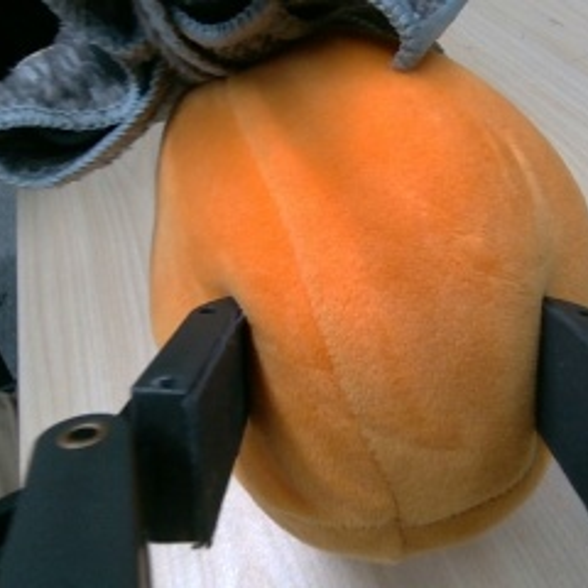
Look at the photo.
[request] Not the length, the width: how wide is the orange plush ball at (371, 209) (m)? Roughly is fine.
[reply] Around 0.07 metres
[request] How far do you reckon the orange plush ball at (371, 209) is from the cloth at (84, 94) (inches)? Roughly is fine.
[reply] Around 3 inches
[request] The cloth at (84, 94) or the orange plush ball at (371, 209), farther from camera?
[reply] The cloth
